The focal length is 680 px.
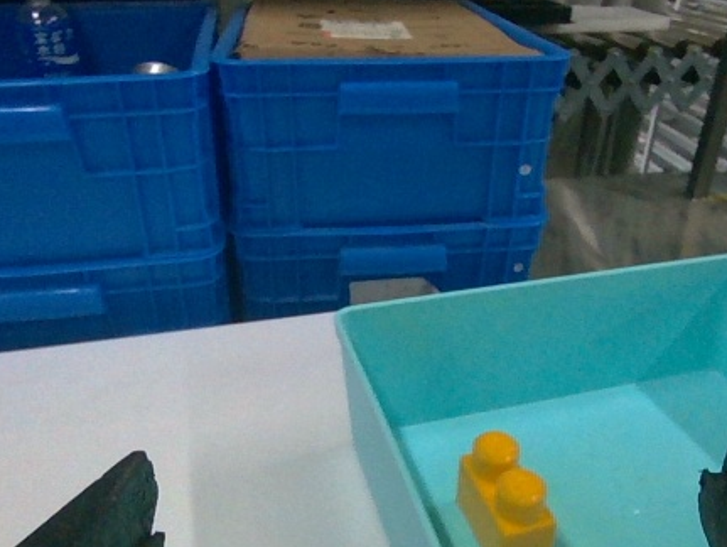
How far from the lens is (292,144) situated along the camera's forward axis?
2.045 ft

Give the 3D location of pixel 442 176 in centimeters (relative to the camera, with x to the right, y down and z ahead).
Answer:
(7.7, -9.1, 65.5)

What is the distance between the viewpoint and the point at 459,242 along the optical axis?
2.234 ft

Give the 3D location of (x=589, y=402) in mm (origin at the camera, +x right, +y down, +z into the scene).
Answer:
(167, 96, 495)

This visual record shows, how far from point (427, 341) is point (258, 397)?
5.70 inches

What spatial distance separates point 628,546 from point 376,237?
1.227ft

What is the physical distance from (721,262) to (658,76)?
134.5cm

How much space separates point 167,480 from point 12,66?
0.662 m

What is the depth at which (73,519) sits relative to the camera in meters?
0.084

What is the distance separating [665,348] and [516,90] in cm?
26.4

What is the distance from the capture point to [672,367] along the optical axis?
1.690ft

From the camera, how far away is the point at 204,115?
0.586 m

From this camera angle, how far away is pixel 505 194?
0.670 metres

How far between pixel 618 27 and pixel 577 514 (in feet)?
5.390

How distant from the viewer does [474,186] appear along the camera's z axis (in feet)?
2.178

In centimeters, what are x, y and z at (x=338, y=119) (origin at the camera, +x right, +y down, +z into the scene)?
(-2.1, -13.6, 61.5)

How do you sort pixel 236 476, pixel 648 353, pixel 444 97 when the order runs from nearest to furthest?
pixel 236 476 < pixel 648 353 < pixel 444 97

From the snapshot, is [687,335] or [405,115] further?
[405,115]

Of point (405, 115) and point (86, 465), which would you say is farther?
point (405, 115)

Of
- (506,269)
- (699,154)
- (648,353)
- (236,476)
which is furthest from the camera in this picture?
(699,154)

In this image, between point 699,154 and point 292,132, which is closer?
point 292,132

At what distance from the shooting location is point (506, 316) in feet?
1.497

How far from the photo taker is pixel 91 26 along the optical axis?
888mm
